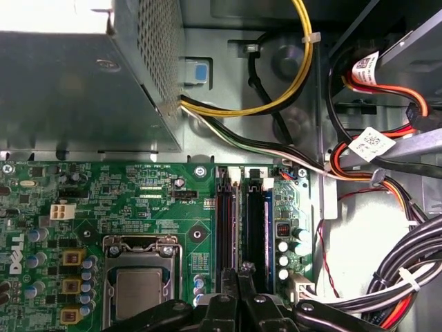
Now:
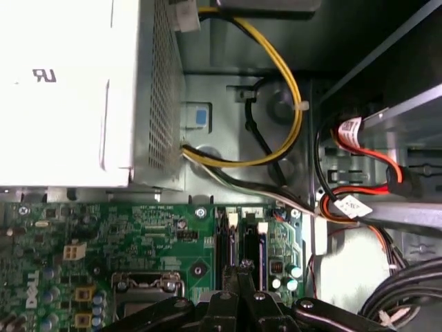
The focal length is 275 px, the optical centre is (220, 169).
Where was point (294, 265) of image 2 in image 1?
[302, 229]
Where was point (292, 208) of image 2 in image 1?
[299, 167]
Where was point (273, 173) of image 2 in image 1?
[278, 134]
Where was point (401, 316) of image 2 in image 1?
[424, 272]
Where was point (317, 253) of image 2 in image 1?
[326, 217]
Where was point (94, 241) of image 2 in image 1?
[84, 201]
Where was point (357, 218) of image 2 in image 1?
[375, 163]
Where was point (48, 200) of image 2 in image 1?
[35, 160]
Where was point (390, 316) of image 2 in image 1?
[412, 273]
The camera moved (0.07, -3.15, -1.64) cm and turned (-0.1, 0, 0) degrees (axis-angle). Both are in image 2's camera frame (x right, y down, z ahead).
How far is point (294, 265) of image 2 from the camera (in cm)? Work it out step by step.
In image 1: (302, 229)
Lens distortion: small
With the camera's turn undone = (302, 229) rotated by (0.1, 0, 0) degrees = (302, 228)
Shift in y = 228 - 265 = -37 px
Pixels from centre = 228 - 169 = 59 px
Depth = (focal length · move down - pixels from centre · move ahead) / shift = (275 · (-3.15) - 59 · (-1.64)) / (-37) = (-866.25 - (-96.76)) / (-37) = -769.49 / (-37) = 20.8 cm
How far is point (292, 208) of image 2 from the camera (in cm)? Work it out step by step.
In image 1: (299, 167)
Lens distortion: small
With the camera's turn undone = (299, 167) rotated by (0.1, 0, 0) degrees = (299, 167)
Shift in y = 167 - 208 = -41 px
Pixels from centre = 167 - 169 = -2 px
Depth = (focal length · move down - pixels from centre · move ahead) / shift = (275 · (-3.15) - (-2) · (-1.64)) / (-41) = (-866.25 - 3.28) / (-41) = -869.53 / (-41) = 21.2 cm
